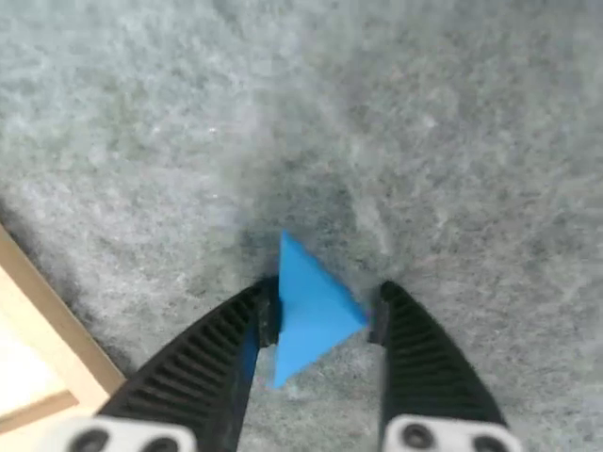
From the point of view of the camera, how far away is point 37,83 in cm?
10.2

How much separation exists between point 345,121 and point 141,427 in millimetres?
77

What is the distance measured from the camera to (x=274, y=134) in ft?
0.346

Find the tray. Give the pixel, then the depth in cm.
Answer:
(57, 325), 12.5 cm

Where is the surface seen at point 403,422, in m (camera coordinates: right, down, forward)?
(0.019, 0.035, 0.075)

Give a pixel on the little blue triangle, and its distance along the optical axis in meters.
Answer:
[316, 321], 0.124 meters

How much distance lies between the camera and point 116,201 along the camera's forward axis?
0.114 meters

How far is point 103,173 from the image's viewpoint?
11.1 centimetres

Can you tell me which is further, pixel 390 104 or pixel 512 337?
pixel 512 337

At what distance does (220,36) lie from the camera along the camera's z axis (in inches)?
3.81

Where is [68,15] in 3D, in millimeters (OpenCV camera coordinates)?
(-51, -46, 96)

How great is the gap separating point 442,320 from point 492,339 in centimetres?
1.7

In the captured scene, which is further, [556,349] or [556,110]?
[556,349]

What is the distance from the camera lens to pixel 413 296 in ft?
0.404

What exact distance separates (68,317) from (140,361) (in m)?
0.025

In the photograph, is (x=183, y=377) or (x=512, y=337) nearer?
(x=183, y=377)

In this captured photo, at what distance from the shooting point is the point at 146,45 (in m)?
0.098

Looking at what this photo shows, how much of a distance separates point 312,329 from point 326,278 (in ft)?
0.057

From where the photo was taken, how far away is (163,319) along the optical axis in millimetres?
128
